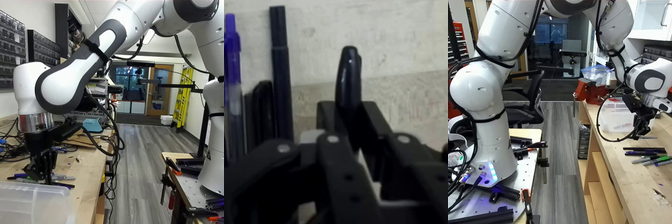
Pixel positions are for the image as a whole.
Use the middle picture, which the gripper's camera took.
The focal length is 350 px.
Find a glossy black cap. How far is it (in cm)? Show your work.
Location: (348, 78)
Edges: (348, 46), (348, 118)
Size in the image = 118 − 46 = 72 px
True size ≈ 3.3 cm
Depth = focal length × true size / size in the image = 350 × 3.3 / 72 = 16.0 cm
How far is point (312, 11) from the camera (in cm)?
20.1
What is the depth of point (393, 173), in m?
0.122
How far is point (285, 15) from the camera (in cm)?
19.7
